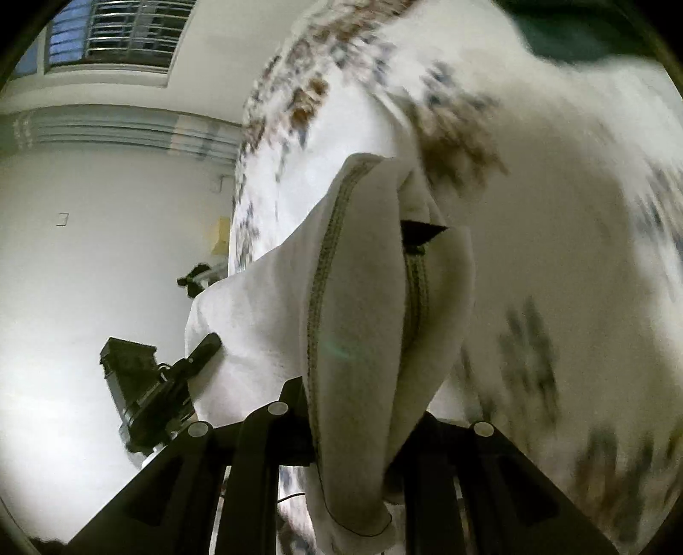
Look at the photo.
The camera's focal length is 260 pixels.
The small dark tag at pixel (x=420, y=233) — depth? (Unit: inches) 3 in
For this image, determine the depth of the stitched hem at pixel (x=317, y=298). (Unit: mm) 70 mm
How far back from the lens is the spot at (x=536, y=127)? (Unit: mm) 128 mm
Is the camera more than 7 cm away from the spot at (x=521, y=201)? Yes
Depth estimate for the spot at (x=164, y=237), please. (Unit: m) 1.53 m
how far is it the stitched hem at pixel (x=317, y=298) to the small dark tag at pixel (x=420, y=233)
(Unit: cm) 4 cm
